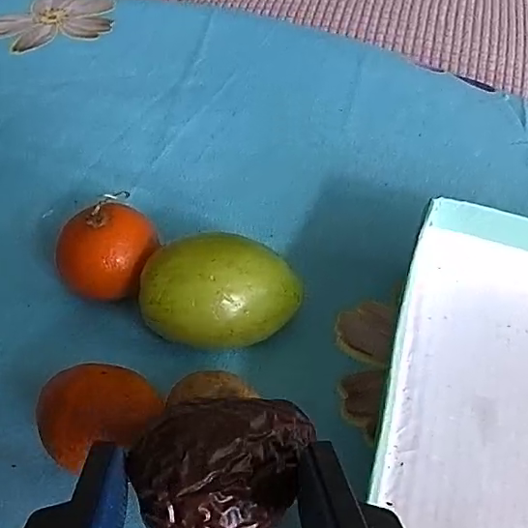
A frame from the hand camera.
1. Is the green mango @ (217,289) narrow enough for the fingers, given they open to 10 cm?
Yes.
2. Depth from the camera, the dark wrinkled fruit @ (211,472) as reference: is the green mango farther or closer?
Farther.
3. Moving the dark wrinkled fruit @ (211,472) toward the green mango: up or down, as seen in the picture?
Up.
